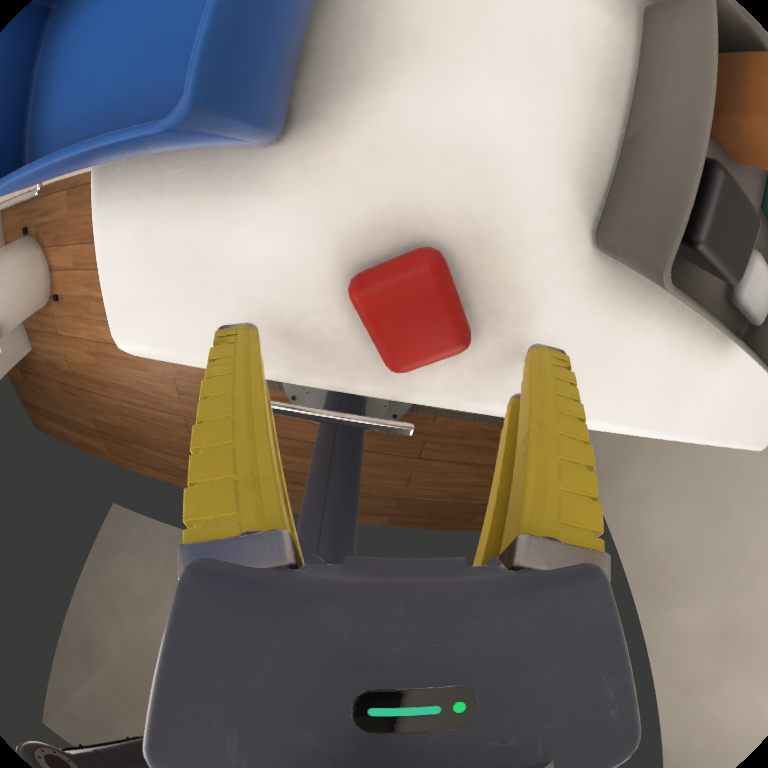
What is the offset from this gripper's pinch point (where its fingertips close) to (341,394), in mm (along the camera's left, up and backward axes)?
(145, -41, -885)

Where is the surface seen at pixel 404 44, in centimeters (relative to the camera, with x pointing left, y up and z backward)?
(-0.9, 14.9, -7.9)

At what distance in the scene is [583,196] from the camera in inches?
4.65

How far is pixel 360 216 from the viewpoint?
13.3cm

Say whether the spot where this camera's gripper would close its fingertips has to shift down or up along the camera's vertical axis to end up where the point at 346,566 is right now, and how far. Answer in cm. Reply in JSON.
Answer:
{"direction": "down", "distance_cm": 4.2}

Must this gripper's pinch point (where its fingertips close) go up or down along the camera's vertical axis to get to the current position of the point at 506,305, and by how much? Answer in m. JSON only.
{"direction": "up", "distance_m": 0.036}

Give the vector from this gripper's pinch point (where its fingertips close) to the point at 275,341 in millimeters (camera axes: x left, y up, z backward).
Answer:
(68, 18, -28)

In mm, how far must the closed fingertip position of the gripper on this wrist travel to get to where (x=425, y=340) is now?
22

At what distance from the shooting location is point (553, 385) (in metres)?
0.11

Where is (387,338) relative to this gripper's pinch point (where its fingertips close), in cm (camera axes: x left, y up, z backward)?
(0.3, 1.5, -0.4)

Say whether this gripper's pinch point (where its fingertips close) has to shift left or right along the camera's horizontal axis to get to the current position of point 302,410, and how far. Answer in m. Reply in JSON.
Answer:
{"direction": "left", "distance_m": 0.059}

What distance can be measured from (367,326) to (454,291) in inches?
1.77

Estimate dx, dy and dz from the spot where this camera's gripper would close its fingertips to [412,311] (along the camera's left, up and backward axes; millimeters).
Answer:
(-9, 27, 5)

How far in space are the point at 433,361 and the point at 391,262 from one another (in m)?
0.06

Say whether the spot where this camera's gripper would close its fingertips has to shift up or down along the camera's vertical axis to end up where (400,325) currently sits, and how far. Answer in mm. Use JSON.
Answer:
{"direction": "up", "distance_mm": 21}

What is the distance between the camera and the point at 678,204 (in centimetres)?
6.9

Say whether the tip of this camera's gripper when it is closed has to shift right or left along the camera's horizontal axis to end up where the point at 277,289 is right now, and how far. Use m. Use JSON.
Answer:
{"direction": "left", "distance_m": 0.061}

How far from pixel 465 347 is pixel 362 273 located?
0.06 m

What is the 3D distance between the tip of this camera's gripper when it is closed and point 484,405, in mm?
88

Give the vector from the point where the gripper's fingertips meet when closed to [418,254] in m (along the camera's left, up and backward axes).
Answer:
(-0.011, 0.050, 0.017)
